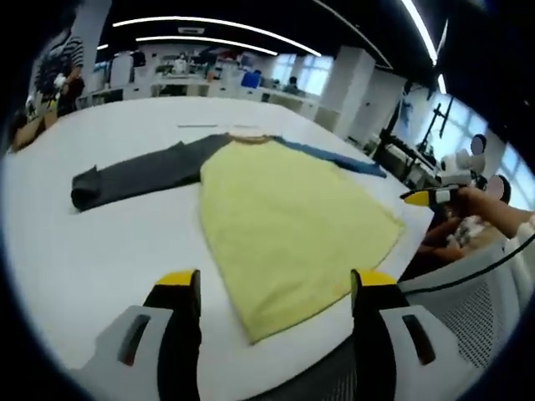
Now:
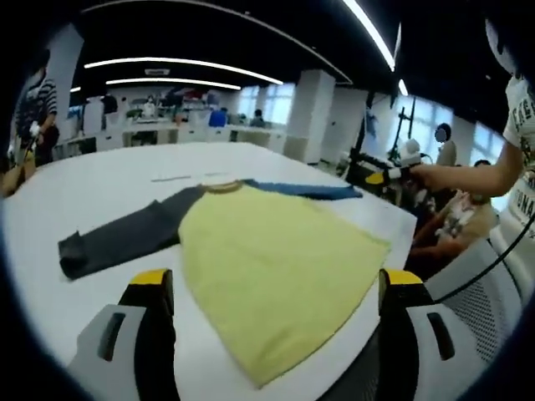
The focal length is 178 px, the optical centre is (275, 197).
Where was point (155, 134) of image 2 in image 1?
[185, 88]
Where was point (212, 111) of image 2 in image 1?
[246, 72]
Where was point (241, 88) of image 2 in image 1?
[277, 55]
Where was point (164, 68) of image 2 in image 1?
[198, 27]
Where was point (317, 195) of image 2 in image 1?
[342, 164]
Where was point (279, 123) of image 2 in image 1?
[313, 93]
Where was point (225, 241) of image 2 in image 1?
[246, 187]
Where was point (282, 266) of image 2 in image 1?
[299, 220]
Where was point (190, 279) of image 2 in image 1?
[204, 217]
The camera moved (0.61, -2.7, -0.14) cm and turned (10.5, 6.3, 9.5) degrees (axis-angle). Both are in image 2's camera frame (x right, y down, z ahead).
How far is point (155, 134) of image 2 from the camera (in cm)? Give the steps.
Match in image 1: (185, 88)
Lens distortion: too large to triangulate
Depth ≈ 370.6 cm
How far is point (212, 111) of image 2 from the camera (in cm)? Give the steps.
Match in image 1: (246, 72)
Lens distortion: too large to triangulate
Depth ≈ 232.7 cm
